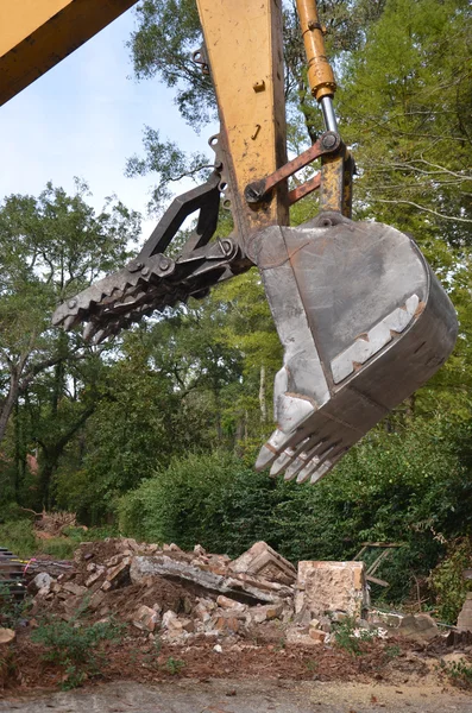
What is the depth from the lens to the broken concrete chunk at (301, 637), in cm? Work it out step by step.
Edges: (285, 634), (321, 637)
Real size parallel to the image plane ≈ 40.3 cm
Apparent size = √((321 − 285)² + (637 − 634)²) = 36 px
Focal length ≈ 710 px
Distance = focal length × real size ÷ apparent size = 710 × 40.3 ÷ 36 = 794.8 cm
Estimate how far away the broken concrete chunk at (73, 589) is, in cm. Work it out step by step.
Edges: (62, 585), (85, 592)
Real size parallel to the image plane ≈ 35.5 cm
Apparent size = √((85 − 62)² + (592 − 585)²) = 24 px
Distance = focal length × real size ÷ apparent size = 710 × 35.5 ÷ 24 = 1050.2 cm
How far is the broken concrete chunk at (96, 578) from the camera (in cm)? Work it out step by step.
Edges: (85, 586), (104, 567)
Real size parallel to the image plane ≈ 40.2 cm
Apparent size = √((104 − 85)² + (586 − 567)²) = 27 px
Distance = focal length × real size ÷ apparent size = 710 × 40.2 ÷ 27 = 1057.1 cm
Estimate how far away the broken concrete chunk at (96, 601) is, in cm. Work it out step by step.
Edges: (102, 591), (90, 609)
Real size parallel to the image plane ≈ 29.5 cm
Apparent size = √((102 − 90)² + (609 − 591)²) = 22 px
Distance = focal length × real size ÷ apparent size = 710 × 29.5 ÷ 22 = 952.0 cm
